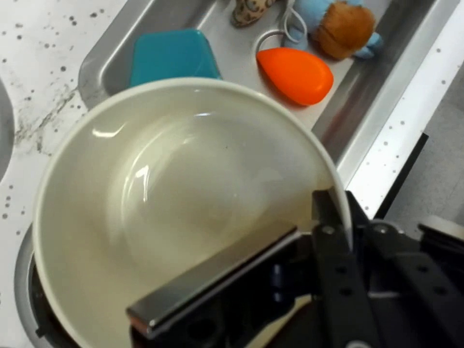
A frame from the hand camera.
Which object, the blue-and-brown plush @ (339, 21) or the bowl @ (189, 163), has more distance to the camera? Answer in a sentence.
Ranking the blue-and-brown plush @ (339, 21) and the bowl @ (189, 163) by depth, the farther comes out as the blue-and-brown plush.
